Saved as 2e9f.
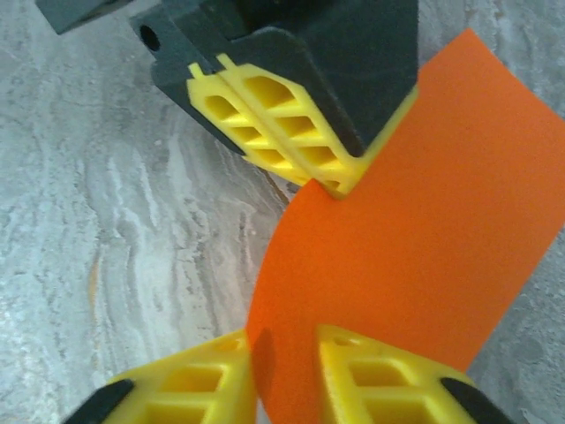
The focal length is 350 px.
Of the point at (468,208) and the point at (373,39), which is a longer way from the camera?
The point at (468,208).
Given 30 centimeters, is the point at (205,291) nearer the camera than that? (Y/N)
Y.
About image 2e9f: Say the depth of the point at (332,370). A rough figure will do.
7 centimeters.
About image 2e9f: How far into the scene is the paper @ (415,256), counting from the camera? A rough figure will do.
14 centimeters.
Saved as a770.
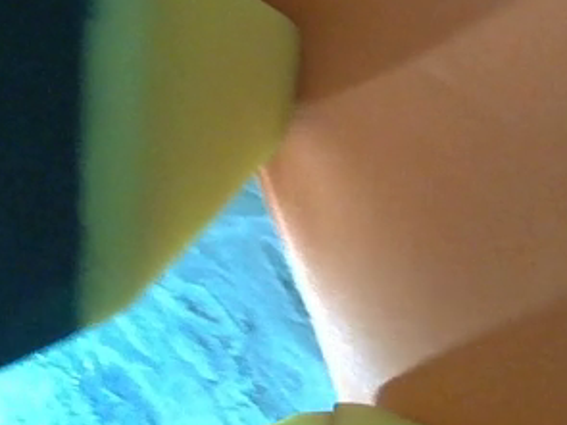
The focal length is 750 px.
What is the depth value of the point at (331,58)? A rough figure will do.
9 centimeters.
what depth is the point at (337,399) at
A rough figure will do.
11 centimeters.
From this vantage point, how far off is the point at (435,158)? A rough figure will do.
8 centimeters.
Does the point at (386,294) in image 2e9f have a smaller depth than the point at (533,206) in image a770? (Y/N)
N.
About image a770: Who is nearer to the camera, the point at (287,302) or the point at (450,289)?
The point at (450,289).
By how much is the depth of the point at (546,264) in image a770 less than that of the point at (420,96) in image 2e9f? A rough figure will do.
8 centimeters.
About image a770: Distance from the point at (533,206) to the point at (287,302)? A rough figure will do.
4 centimeters.
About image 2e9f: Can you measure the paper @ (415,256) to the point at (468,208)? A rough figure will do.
3 centimeters.
